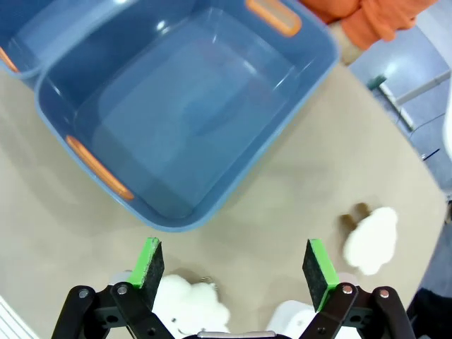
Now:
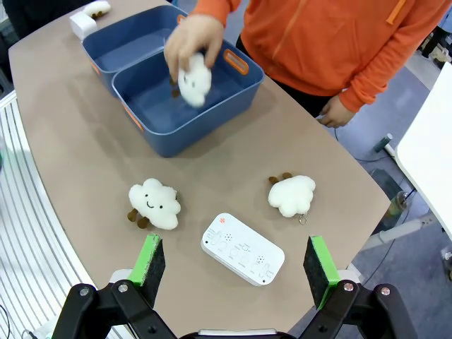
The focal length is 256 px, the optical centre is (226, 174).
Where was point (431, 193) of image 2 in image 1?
out of view
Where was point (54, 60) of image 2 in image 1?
out of view
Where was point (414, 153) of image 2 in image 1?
out of view
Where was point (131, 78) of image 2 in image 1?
[75, 71]
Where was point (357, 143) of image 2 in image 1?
hidden
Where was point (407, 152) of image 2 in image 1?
out of view
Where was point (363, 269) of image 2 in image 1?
hidden
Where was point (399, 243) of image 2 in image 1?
hidden
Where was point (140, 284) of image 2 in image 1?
on the gripper
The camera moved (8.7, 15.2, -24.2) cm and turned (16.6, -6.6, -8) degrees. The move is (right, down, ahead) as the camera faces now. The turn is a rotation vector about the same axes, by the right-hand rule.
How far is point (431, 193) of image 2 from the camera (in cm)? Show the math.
Same point in image 1: out of view, so can't triangulate
Depth by eye ~ 56.6 cm
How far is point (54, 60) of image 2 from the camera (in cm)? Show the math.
Same point in image 1: out of view, so can't triangulate
Depth by eye ~ 59.4 cm
